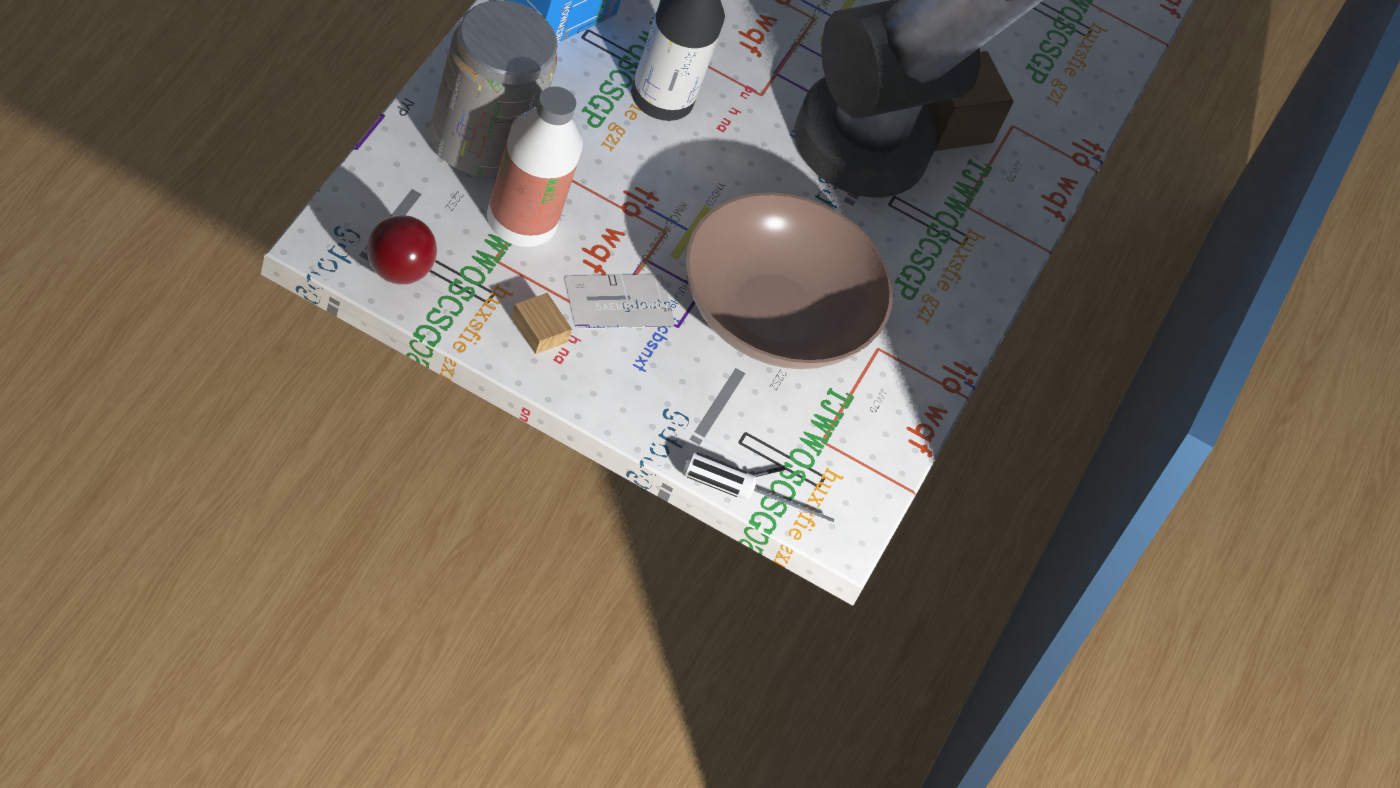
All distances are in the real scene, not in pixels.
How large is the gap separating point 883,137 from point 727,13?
218 mm

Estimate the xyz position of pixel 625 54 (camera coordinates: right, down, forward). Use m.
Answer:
(-0.066, -0.302, 2.603)

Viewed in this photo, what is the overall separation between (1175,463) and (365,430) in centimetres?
131.5

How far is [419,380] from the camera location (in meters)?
3.227

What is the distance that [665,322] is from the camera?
2436 millimetres

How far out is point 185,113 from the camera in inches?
132.54

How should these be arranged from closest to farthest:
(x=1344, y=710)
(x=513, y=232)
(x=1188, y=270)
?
(x=513, y=232), (x=1344, y=710), (x=1188, y=270)

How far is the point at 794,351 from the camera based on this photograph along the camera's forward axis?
2445 millimetres

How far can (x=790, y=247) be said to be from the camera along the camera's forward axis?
2.500m

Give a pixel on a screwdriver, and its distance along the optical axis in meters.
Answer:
(731, 480), 2.335 meters

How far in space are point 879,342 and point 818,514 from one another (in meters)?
0.203

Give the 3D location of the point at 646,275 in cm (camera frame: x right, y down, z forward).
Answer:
(-4.5, -10.0, 246.0)

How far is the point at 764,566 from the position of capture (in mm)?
3192

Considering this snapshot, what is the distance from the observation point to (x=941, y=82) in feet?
8.162

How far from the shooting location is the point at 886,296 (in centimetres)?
245.3

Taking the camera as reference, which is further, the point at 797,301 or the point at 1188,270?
the point at 1188,270

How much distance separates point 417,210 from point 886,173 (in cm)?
41.4

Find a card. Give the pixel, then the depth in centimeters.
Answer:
(619,301), 243.7 centimeters
